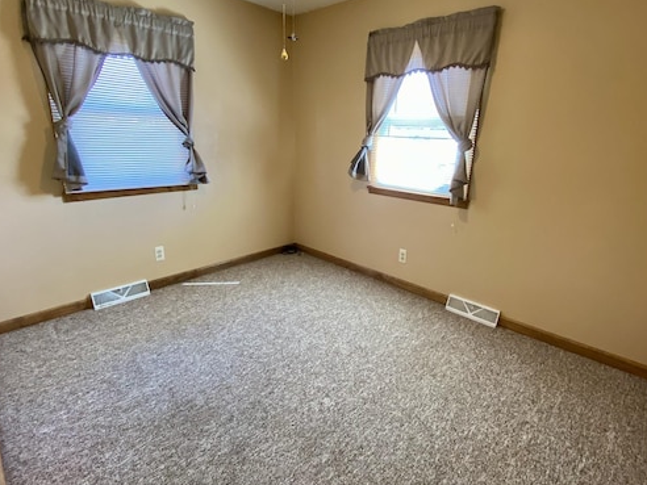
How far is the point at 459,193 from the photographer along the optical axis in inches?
104

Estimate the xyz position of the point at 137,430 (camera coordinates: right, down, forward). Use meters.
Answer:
(-0.86, 0.87, 1.82)

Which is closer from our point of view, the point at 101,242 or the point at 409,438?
the point at 409,438

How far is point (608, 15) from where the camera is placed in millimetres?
1858

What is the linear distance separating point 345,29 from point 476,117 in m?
1.52

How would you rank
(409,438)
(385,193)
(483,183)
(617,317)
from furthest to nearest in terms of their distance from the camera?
(385,193), (483,183), (617,317), (409,438)

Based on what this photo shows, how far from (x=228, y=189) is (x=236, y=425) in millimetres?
2273

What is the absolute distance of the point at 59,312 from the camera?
9.23 ft

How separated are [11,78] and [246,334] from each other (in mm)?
2173

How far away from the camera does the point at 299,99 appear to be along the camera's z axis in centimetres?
377

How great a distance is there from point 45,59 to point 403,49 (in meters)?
2.41

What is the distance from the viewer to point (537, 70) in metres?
2.15

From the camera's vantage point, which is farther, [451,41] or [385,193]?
[385,193]

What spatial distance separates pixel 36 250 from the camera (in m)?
2.66

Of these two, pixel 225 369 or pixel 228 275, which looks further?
pixel 228 275

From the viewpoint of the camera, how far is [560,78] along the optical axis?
2.07 m

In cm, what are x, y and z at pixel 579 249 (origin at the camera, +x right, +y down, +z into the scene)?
(160, 4, 220)

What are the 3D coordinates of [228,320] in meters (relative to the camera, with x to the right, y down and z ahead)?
(-0.69, 0.56, 2.79)

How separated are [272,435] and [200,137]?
2.49 m

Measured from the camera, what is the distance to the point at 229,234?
12.1ft

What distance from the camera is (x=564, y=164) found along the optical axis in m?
2.15

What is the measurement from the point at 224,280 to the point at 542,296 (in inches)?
103

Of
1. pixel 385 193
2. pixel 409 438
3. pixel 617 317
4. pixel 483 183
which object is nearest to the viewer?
pixel 409 438
